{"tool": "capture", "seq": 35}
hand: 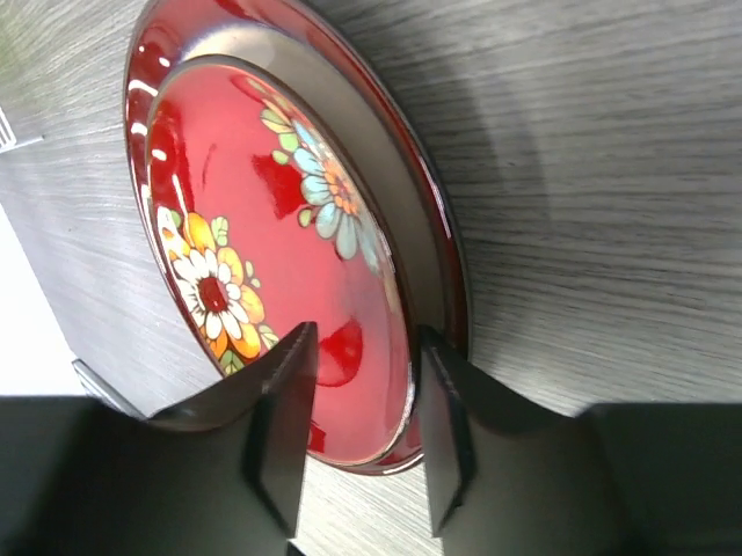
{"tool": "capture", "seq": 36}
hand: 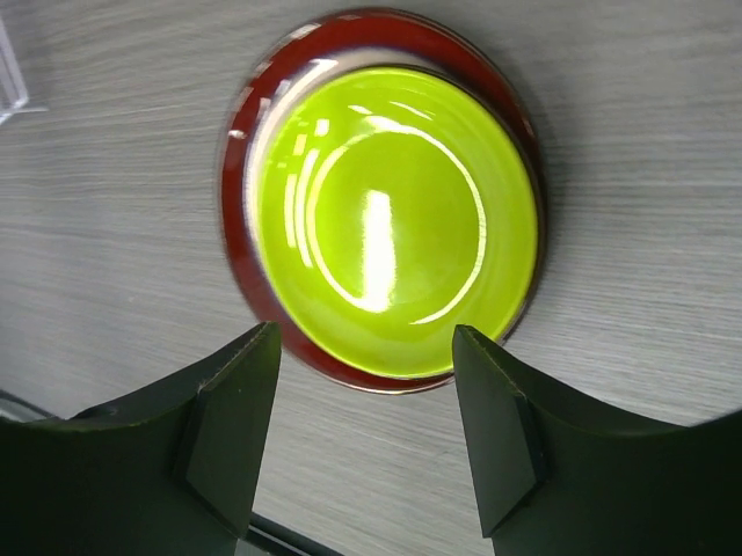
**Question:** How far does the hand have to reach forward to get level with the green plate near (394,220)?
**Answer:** To be level with the green plate near (394,220), the gripper must still advance 8.6 cm.

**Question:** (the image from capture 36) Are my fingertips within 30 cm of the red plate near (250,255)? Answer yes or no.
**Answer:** Yes

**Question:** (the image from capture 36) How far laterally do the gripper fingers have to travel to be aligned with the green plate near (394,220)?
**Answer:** The TCP must translate sideways to align with the green plate near (394,220), by 1.3 cm to the right.

